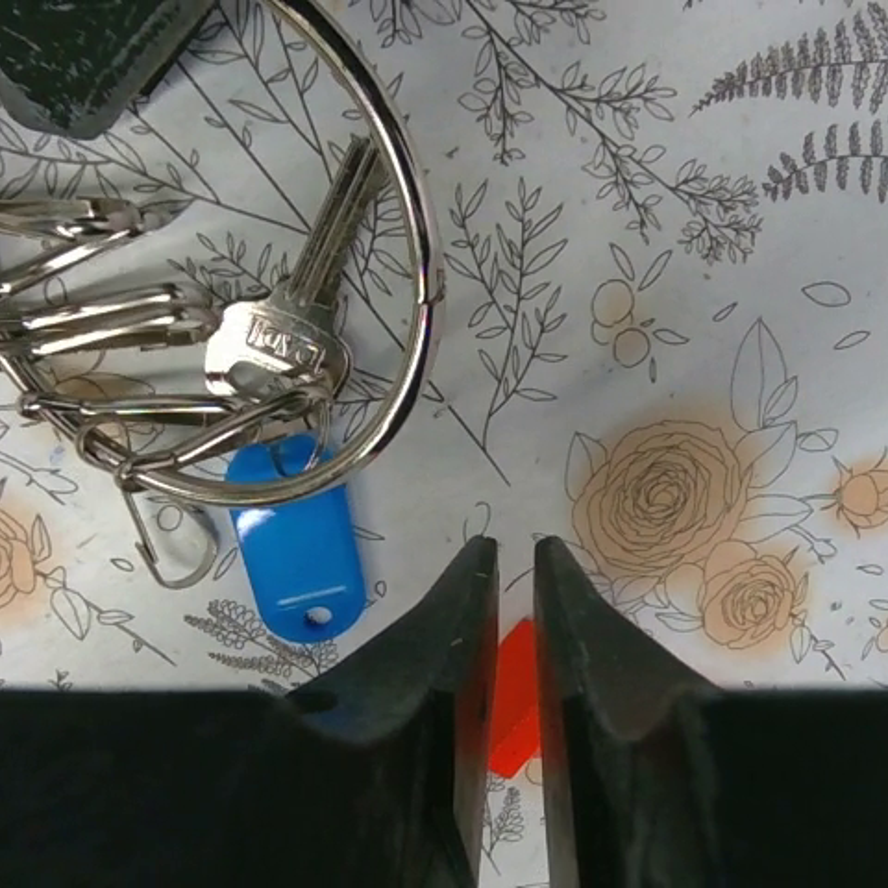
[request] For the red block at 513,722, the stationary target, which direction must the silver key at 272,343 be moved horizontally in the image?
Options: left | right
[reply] right
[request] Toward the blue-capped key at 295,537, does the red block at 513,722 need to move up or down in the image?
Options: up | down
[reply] up
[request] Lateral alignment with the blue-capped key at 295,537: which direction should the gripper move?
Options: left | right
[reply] left
